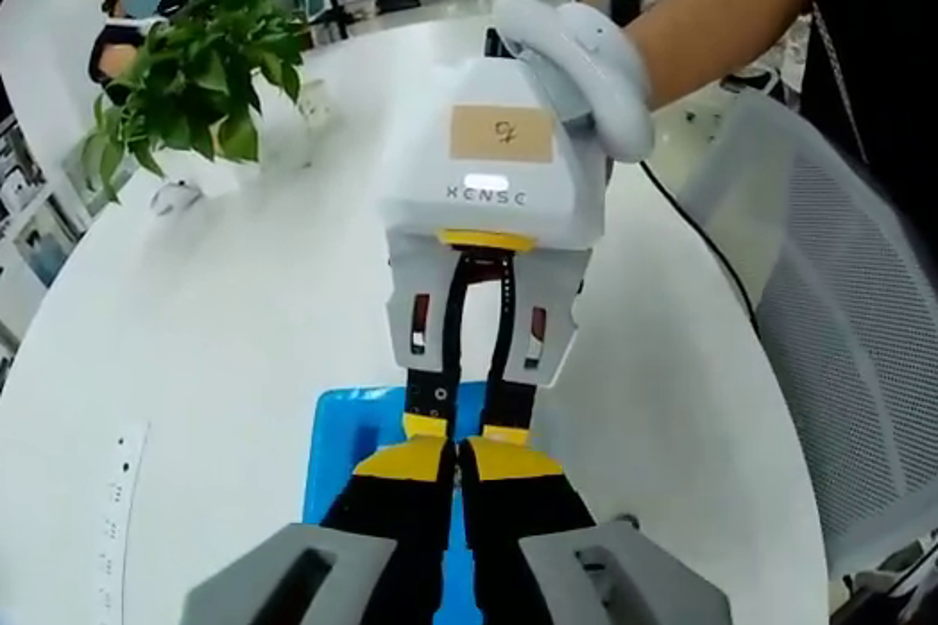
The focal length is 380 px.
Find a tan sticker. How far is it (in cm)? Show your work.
Location: (486, 131)
Edge pixels: (451, 134), (552, 134)
Size in the image = 552 − 451 = 101 px
Physical size ≈ 2.6 cm
Distance from the camera = focal length × physical size / size in the image = 380 × 2.6 / 101 = 9.8 cm
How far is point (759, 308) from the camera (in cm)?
29.3
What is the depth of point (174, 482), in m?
0.217
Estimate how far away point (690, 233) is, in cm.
34.1
